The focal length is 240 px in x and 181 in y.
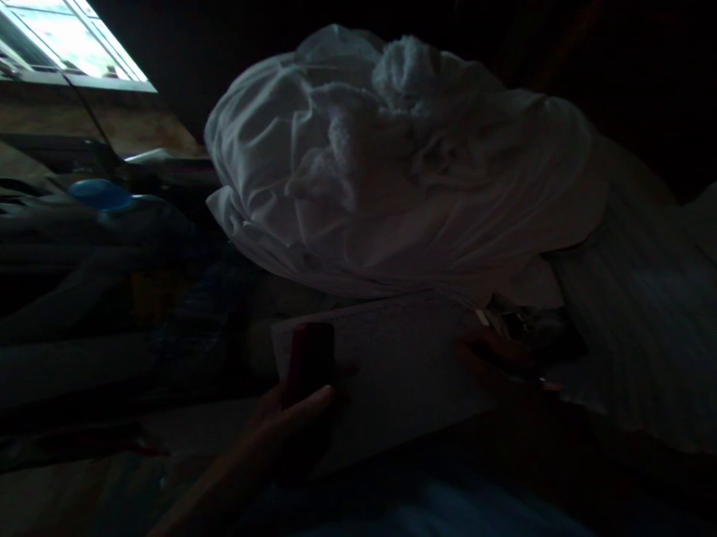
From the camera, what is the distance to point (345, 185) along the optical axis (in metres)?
0.16

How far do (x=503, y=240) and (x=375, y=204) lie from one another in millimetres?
133

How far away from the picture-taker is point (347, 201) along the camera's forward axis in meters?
0.17

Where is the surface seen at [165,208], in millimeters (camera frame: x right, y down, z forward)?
(-201, -86, 300)

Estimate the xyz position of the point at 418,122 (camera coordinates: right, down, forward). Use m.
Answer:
(0.047, -0.151, 0.176)

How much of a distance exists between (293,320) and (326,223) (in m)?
0.22

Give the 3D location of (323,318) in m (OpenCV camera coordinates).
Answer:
(-0.044, 0.091, 0.341)

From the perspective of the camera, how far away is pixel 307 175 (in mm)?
169

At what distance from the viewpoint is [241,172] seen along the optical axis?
0.608 feet

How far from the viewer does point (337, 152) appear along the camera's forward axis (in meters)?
0.16

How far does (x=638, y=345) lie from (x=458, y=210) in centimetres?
34.9

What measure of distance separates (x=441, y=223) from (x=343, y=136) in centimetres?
10.4

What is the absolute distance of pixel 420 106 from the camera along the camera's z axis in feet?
0.56

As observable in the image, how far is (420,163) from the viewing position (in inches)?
7.14

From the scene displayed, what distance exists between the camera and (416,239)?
0.634 ft

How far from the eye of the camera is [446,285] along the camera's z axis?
321 mm
